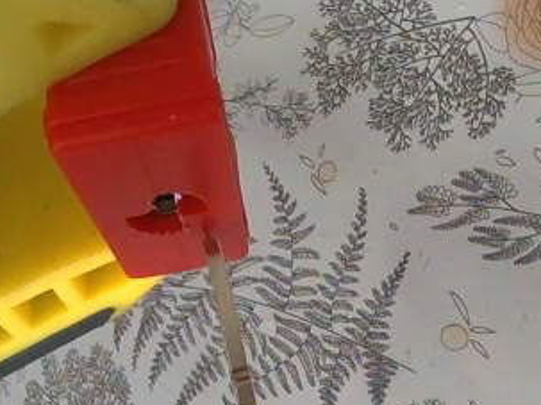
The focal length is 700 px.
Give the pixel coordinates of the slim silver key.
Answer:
(245,380)

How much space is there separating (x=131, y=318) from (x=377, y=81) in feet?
0.444

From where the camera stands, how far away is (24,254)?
11.1 centimetres

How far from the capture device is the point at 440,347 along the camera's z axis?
20.5cm

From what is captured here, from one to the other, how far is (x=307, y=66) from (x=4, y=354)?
169 millimetres

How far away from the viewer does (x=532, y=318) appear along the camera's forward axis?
192mm

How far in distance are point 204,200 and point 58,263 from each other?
1.27 inches

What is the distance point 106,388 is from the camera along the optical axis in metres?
0.283

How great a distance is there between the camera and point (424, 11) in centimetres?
23.7

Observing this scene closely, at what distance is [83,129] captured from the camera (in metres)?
0.079

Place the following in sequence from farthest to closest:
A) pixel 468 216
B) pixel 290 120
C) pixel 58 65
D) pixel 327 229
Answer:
pixel 290 120 > pixel 327 229 > pixel 468 216 > pixel 58 65

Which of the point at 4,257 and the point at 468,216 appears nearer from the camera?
the point at 4,257

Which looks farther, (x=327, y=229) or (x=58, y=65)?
(x=327, y=229)

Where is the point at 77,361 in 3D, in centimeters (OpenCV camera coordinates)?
(-8.3, 6.9, 29.6)

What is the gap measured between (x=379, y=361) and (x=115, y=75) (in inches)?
6.21

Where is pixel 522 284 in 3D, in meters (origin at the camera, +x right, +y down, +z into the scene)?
(0.071, 0.023, 0.196)

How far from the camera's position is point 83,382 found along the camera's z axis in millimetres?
292

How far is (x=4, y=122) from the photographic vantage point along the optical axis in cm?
12.6
